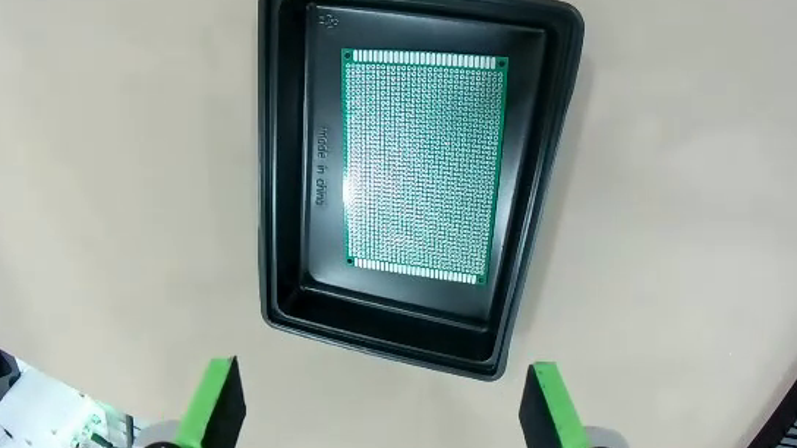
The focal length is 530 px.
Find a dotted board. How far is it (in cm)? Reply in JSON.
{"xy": [422, 110], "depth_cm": 24.7}
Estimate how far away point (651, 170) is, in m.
0.230
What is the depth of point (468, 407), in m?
0.319
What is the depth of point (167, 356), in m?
0.377
